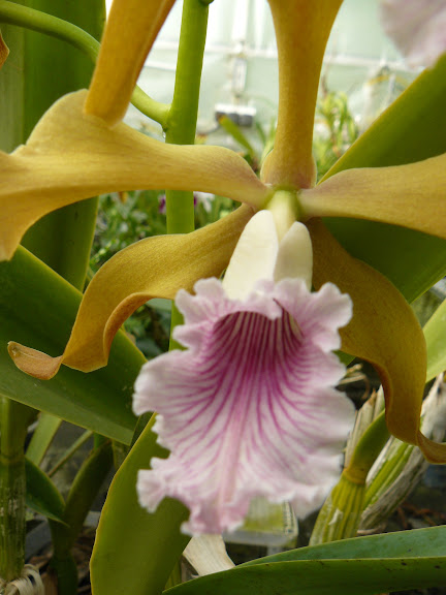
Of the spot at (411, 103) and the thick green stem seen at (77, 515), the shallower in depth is the spot at (411, 103).
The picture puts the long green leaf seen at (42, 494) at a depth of 14.8 inches.
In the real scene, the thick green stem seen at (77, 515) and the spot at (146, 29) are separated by 8.8 inches, point to point.
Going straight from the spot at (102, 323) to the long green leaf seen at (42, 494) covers 5.3 inches.
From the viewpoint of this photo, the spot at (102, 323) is 10.7 inches away.
